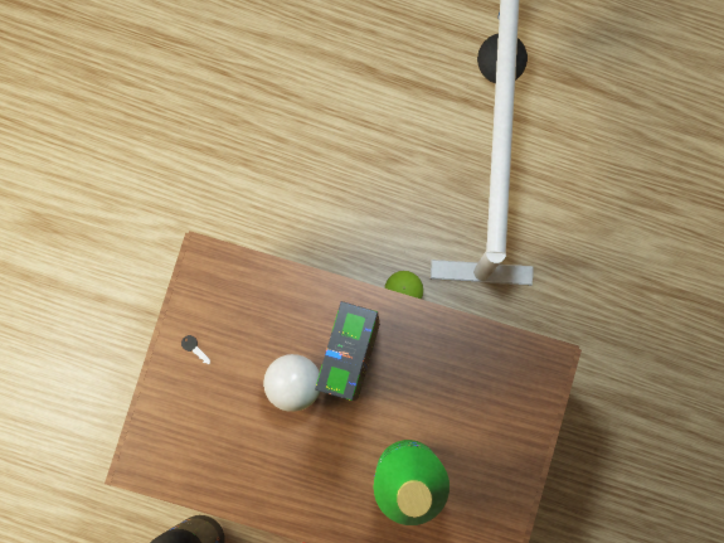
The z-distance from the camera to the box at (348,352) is 3 ft.
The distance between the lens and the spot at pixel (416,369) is 4 ft.
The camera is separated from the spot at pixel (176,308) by 4 ft.
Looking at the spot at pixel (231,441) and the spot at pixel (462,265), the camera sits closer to the spot at pixel (231,441).
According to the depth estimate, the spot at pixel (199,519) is 5 ft from the camera.
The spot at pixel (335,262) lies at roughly 5 ft from the camera.
